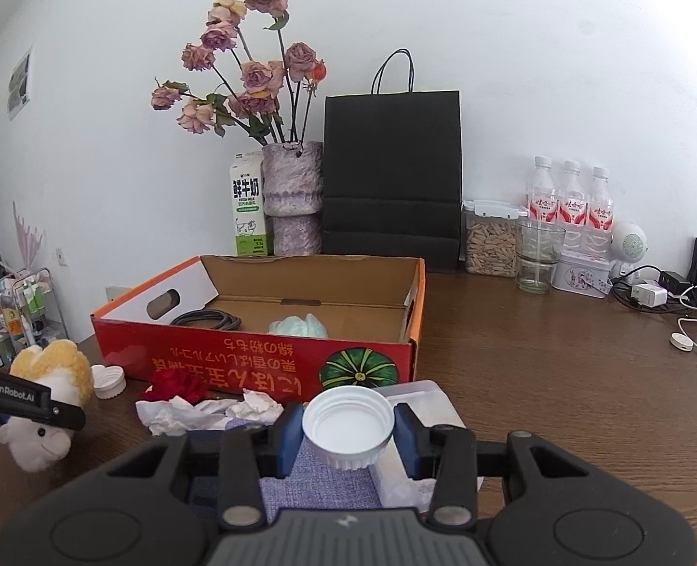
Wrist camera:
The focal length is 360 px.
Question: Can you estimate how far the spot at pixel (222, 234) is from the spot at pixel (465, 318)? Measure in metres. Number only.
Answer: 0.696

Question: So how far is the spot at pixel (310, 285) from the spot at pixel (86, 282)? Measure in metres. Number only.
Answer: 1.285

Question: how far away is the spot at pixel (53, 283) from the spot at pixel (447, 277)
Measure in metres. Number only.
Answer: 1.793

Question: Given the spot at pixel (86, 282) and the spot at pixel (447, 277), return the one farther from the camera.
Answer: spot at pixel (86, 282)

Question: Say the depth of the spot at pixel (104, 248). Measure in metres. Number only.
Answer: 1.111

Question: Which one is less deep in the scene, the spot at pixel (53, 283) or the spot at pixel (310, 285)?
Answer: spot at pixel (310, 285)

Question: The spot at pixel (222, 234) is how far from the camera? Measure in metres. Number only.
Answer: 0.913

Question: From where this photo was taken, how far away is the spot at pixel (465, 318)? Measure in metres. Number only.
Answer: 0.450

